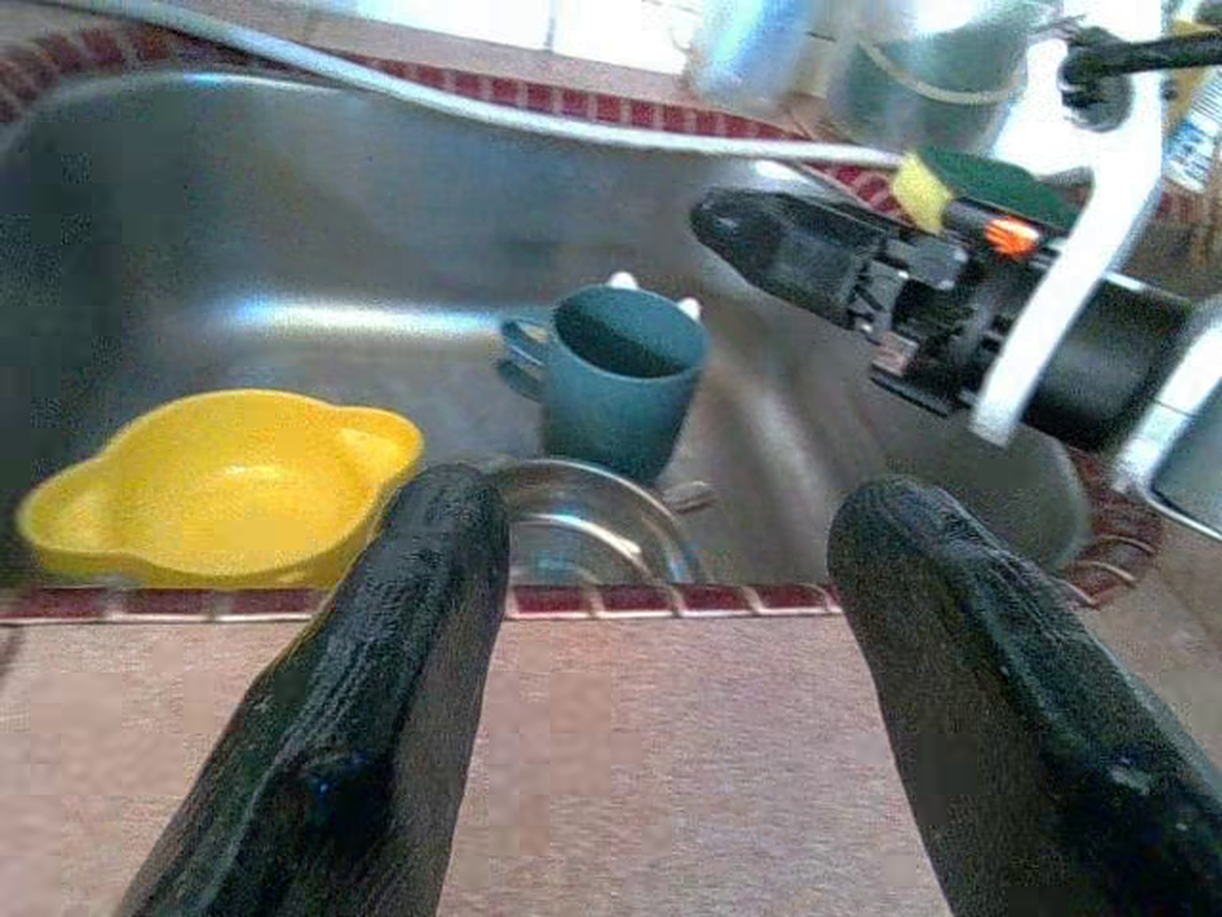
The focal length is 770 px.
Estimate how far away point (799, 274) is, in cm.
23.3
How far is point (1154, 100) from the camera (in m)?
0.18
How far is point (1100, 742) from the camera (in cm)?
5.9
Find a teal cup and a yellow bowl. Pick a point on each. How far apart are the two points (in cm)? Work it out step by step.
Teal cup: at (621, 409), depth ≈ 36.1 cm
Yellow bowl: at (243, 488), depth ≈ 31.2 cm
Difference in the image plane ≈ 15.9 cm
Depth difference = 36.1 − 31.2 = 4.9 cm
Distance = √(difference in the image plane² + depth difference²) = √(15.9² + 4.9²) = 16.6 cm
